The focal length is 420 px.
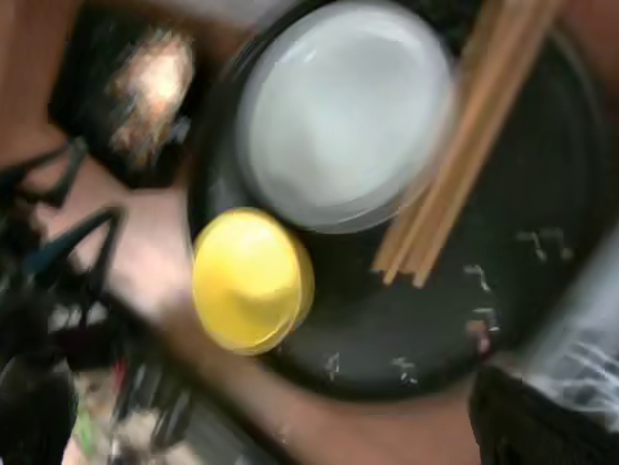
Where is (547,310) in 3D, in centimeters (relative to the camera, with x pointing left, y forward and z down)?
(-15.1, 28.0, 5.0)

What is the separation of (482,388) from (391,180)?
27.0cm

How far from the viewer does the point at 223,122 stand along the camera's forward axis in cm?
44.9

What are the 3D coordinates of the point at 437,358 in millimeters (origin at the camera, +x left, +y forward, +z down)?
(-96, 327, 95)

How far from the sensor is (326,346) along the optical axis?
374 millimetres

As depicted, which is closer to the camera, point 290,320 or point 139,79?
point 290,320

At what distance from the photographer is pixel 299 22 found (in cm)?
39.0

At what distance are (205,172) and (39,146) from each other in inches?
15.38

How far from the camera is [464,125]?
31.2cm

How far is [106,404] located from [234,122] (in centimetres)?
36.6

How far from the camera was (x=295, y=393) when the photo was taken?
1.279 ft

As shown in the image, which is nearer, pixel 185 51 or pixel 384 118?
pixel 384 118

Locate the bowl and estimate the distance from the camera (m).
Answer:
[250,277], 0.417 m

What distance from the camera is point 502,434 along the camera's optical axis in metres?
0.09

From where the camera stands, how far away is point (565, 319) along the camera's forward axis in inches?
10.16

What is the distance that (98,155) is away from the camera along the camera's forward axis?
542 mm

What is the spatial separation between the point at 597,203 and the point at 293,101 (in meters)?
0.26

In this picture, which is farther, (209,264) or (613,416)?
(209,264)
